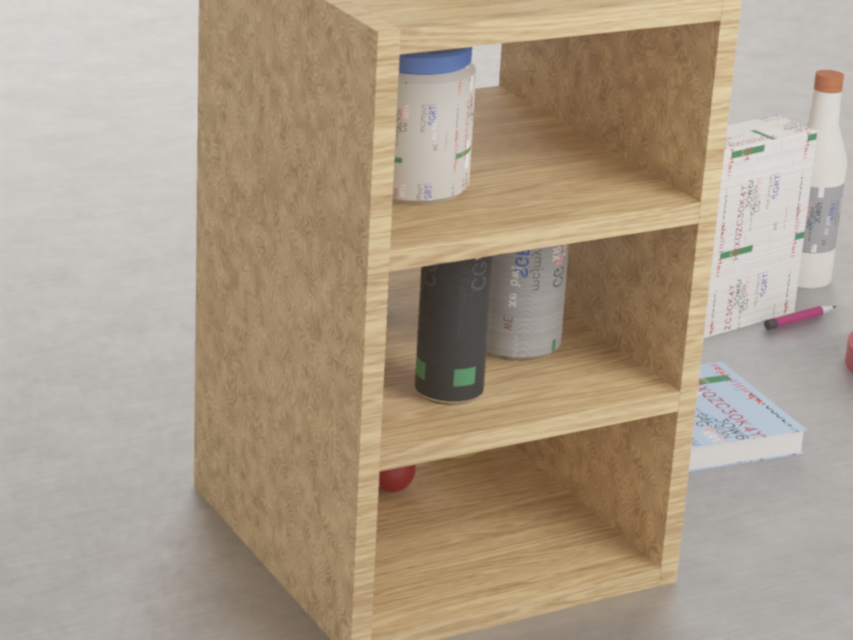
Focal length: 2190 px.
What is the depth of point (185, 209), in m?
2.475
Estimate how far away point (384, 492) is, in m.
1.845
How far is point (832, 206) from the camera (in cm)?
232.5
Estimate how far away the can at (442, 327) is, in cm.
163.5
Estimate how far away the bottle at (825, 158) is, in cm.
239.2
